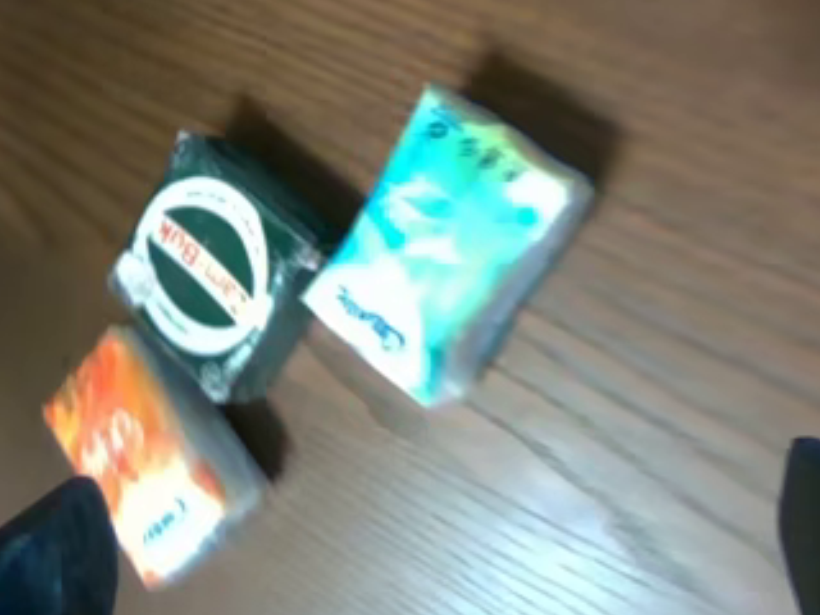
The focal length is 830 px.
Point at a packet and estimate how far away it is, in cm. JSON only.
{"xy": [472, 211], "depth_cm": 21.3}
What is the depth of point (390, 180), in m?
0.224
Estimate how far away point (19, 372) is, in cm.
33.7
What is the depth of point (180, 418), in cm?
26.8
